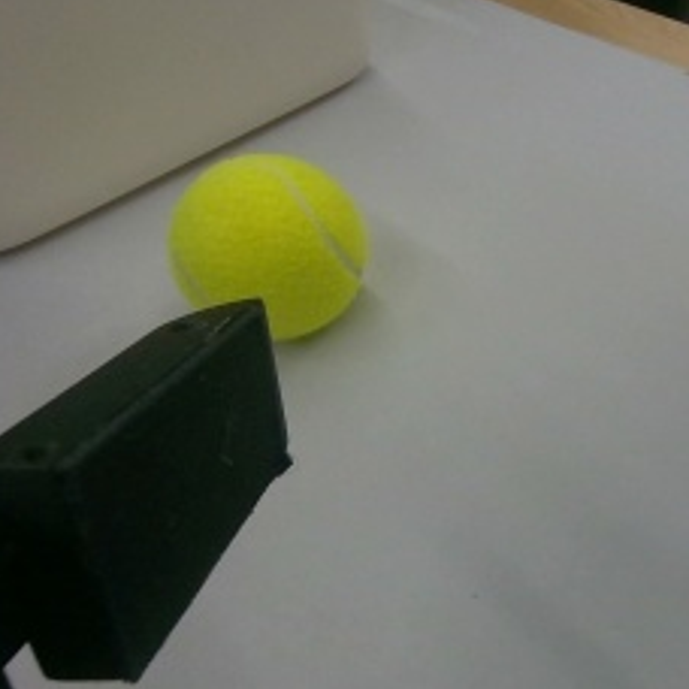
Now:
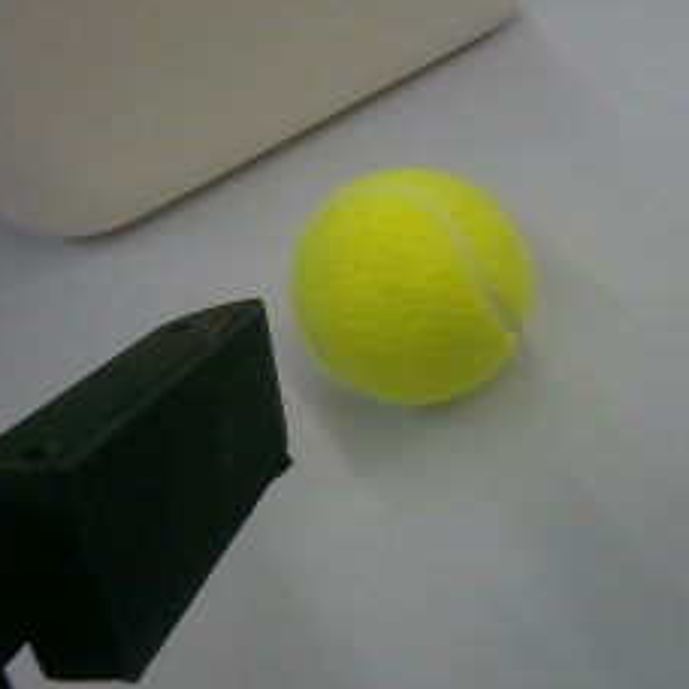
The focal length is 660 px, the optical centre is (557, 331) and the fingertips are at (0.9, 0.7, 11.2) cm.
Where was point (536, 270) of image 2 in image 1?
[370, 227]
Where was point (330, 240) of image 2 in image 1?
[196, 200]
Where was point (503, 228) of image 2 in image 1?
[338, 190]
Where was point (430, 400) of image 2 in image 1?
[291, 332]
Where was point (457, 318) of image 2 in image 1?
[300, 251]
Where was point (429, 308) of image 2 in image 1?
[276, 242]
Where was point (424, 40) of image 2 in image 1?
[287, 88]
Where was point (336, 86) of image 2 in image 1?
[211, 124]
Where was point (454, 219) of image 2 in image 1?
[295, 180]
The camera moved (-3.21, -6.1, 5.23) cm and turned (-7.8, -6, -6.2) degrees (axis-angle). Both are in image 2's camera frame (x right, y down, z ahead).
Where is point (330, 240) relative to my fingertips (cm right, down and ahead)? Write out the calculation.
In image 1: (196, 200)
Lens distortion: small
Corrected for the turn = (196, 200) rotated by (7.8, 6, 6.2) degrees = (289, 78)
Shift in y = 78 - 240 = -162 px
Pixels from centre = 78 - 331 = -253 px
Depth = (focal length · move down - pixels from centre · move ahead) / shift = (660 · (-6.1) - (-253) · 5.23) / (-162) = (-4026 - (-1323.19)) / (-162) = -2702.81 / (-162) = 16.7 cm
Right of the camera = (x - centre x) · depth / focal length = (330 - 557) · 16.7 / 660 = -5.7 cm
Down from the camera = (y - centre y) · depth / focal length = (240 - 331) · 16.7 / 660 = -2.3 cm
Offset = (right, down, depth) - fingertips = (-5.7, -2.3, 16.7) - (0.9, 0.7, 11.2) = (-6.6, -3.0, 5.5) cm
Between the fingers? no
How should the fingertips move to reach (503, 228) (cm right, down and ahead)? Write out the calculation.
In image 1: (338, 190)
Lens distortion: small
Corrected for the turn = (338, 190) rotated by (7.8, 6, 6.2) degrees = (426, 78)
Shift in y = 78 - 228 = -150 px
Pixels from centre = 78 - 331 = -253 px
Depth = (focal length · move down - pixels from centre · move ahead) / shift = (660 · (-6.1) - (-253) · 5.23) / (-150) = (-4026 - (-1323.19)) / (-150) = -2702.81 / (-150) = 18.0 cm
Right of the camera = (x - centre x) · depth / focal length = (503 - 557) · 18.0 / 660 = -1.5 cm
Down from the camera = (y - centre y) · depth / focal length = (228 - 331) · 18.0 / 660 = -2.8 cm
Offset = (right, down, depth) - fingertips = (-1.5, -2.8, 18.0) - (0.9, 0.7, 11.2) = (-2.4, -3.5, 6.8) cm
Between the fingers? no
